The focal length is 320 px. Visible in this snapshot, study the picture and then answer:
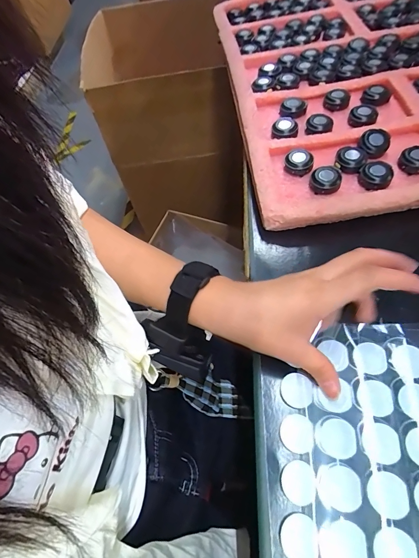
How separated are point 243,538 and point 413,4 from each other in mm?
717

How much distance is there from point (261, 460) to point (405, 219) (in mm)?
250

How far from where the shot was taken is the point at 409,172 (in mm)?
310

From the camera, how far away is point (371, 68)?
15.69 inches

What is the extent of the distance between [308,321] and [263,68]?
381 mm

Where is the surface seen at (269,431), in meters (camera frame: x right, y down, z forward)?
(0.043, 0.108, 0.229)

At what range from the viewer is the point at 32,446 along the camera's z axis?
0.15 m

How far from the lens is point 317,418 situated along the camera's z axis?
229 millimetres

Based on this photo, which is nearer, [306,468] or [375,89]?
[306,468]

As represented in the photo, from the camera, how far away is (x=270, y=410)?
0.770ft

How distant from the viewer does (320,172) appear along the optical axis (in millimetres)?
316

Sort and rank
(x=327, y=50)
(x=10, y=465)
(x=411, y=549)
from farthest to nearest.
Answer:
(x=327, y=50) > (x=411, y=549) > (x=10, y=465)

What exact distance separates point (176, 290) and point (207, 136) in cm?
69.2

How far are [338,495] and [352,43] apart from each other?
1.685 feet

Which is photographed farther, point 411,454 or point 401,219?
point 401,219

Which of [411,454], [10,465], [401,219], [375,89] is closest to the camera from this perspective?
[10,465]

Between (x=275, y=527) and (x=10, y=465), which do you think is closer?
(x=10, y=465)

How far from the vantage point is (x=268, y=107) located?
1.292ft

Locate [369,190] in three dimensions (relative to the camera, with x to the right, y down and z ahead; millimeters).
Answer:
(149, -82, 300)

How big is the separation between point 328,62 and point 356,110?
0.12 metres

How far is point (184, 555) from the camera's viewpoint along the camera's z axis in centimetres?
27.5

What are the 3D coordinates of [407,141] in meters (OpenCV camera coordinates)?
(0.203, -0.141, 0.331)

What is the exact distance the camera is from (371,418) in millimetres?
226
